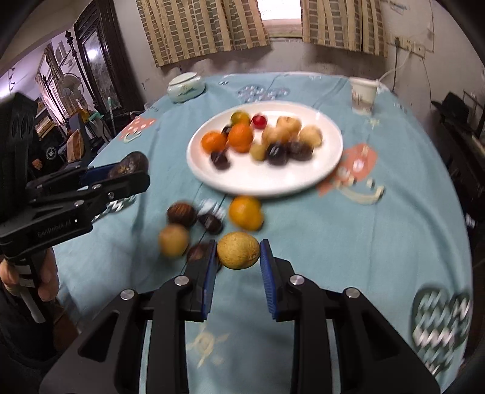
How do the orange at x=246, y=215 and the white plate at x=248, y=177 compare, which is closer to the camera?

The orange.

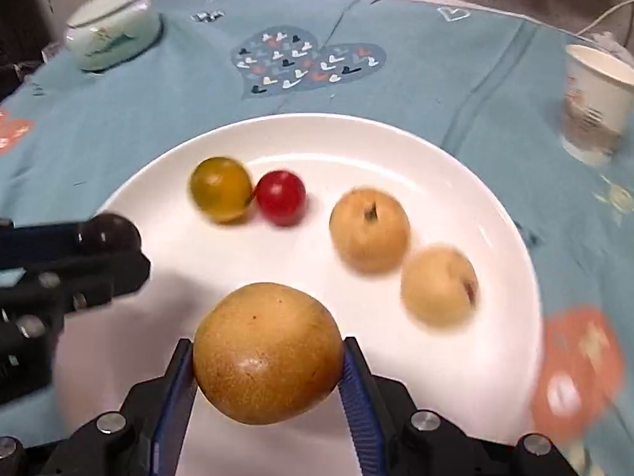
How do the red tomato at x=280, y=195 and the tan round fruit at x=266, y=357 compare, which is closer to the camera?

The tan round fruit.

